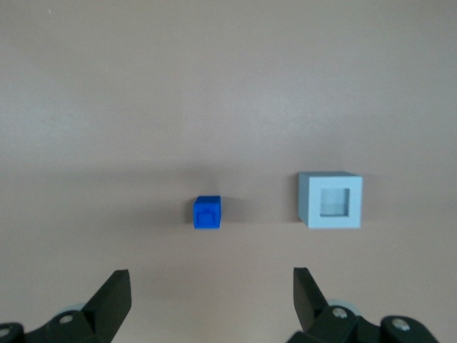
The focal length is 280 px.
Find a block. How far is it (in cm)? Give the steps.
Pixel: (207, 205)
Endpoints: (193, 212), (221, 212)
Size in pixels = 221 - 193 = 28 px
Real size: about 4.8 cm
Distance from the camera = focal length * real size / size in pixels = 280 * 4.8 / 28 = 48.0 cm
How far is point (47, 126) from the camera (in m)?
0.535
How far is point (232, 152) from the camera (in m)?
0.540
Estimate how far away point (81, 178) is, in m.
0.547
